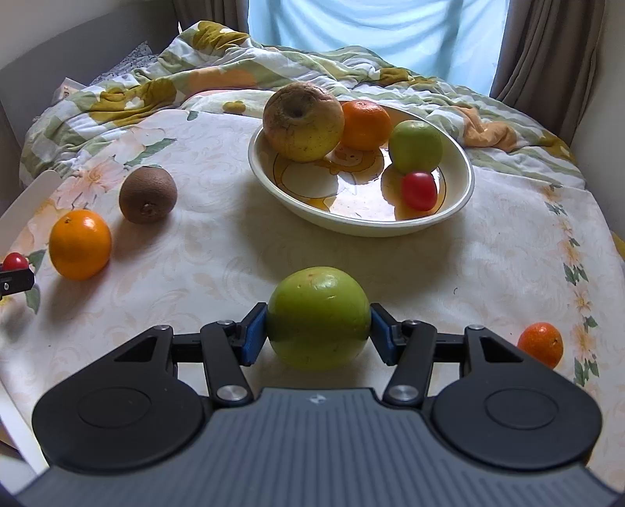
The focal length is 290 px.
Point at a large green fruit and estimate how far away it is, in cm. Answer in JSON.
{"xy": [317, 312], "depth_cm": 11.2}
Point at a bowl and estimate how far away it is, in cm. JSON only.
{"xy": [350, 190], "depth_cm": 24.1}
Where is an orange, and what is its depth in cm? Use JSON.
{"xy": [79, 247], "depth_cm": 15.6}
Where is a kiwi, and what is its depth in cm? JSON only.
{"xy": [148, 194], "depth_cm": 19.6}
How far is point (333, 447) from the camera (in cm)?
4.2
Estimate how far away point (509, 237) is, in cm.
22.0
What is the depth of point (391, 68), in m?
0.97
